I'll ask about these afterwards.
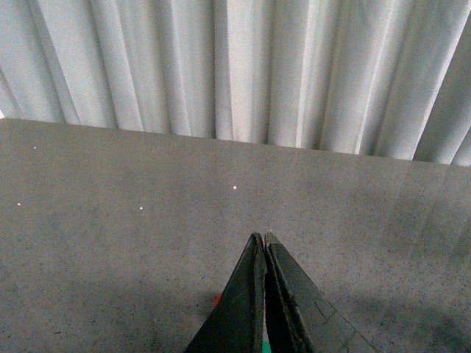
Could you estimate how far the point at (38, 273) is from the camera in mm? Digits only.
392

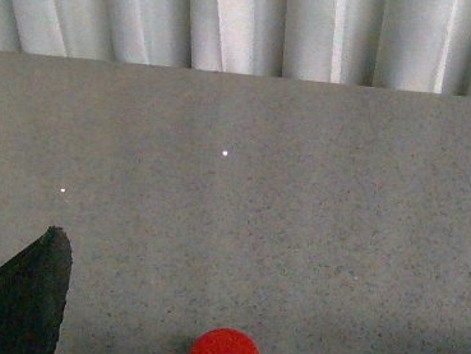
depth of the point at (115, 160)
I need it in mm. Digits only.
556

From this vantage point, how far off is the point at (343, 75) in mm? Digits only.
730

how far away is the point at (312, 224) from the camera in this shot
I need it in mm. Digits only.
476

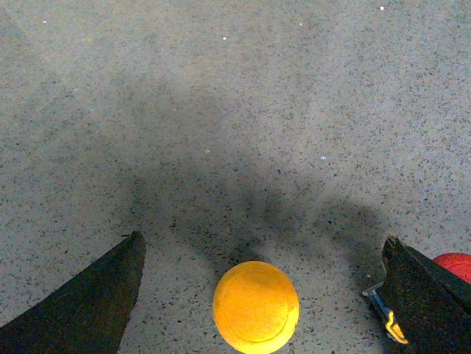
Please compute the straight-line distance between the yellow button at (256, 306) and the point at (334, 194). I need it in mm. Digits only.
130

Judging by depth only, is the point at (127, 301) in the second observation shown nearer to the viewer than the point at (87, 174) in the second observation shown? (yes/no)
yes

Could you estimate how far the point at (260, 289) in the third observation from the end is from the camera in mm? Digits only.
73

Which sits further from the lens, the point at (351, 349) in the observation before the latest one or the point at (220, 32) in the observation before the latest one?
point at (220, 32) in the observation before the latest one

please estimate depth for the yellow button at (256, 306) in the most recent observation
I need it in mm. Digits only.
125

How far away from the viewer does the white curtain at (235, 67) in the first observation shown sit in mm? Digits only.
625

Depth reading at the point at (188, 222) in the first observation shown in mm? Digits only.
484

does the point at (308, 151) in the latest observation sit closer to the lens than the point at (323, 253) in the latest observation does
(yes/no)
no

